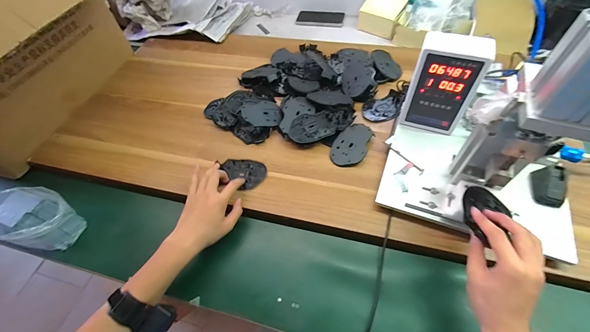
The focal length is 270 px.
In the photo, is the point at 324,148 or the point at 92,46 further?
the point at 92,46

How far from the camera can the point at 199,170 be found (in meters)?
0.55

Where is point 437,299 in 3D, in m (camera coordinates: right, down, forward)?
(0.249, 0.233, 0.478)

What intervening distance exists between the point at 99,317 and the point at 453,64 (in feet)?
2.24

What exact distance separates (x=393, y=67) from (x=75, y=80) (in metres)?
0.84

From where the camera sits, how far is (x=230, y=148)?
24.66 inches

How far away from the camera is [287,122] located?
61.8 cm

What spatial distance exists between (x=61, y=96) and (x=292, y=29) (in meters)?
0.71

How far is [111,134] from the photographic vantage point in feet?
2.38

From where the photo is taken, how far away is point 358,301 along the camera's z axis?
1.490ft

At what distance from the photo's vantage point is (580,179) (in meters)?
0.52

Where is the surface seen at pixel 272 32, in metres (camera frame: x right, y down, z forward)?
(-0.079, -0.471, 0.962)

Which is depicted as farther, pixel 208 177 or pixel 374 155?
pixel 374 155

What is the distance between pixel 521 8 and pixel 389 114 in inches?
21.26

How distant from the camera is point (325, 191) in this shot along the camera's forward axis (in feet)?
1.79

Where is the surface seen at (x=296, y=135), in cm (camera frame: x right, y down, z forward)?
(0.4, -6.7, 59.6)

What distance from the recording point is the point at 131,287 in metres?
0.41

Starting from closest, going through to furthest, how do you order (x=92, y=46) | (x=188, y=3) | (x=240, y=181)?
(x=240, y=181), (x=92, y=46), (x=188, y=3)

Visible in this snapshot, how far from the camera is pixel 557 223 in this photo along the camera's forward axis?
44.5 centimetres

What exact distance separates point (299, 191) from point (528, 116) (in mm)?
373

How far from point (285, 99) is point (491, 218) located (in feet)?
1.60

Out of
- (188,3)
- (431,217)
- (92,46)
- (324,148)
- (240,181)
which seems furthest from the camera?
(188,3)

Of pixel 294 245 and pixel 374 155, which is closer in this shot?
pixel 294 245
